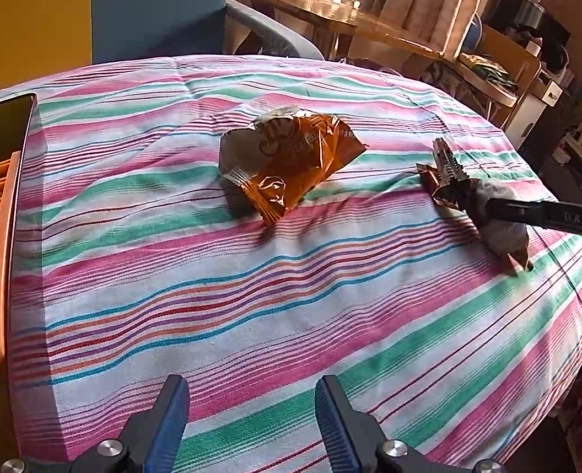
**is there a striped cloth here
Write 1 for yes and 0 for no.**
1

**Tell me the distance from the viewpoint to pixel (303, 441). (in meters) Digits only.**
0.135

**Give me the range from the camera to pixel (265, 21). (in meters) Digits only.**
0.699

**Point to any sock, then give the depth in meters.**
not in the image

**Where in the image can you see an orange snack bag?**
(292, 162)

